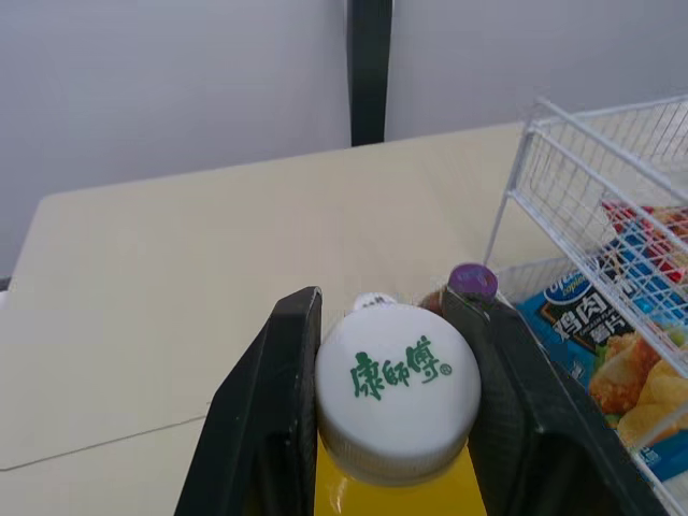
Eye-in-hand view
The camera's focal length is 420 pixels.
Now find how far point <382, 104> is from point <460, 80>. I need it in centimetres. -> 16.6 centimetres or so.
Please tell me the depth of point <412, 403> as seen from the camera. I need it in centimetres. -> Its depth is about 7.1 centimetres.
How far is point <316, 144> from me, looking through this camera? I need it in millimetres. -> 827 millimetres.
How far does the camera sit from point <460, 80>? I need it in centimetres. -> Estimated at 81.1 centimetres.
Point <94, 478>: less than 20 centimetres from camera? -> no
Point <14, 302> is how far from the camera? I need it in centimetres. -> The depth is 45.1 centimetres.
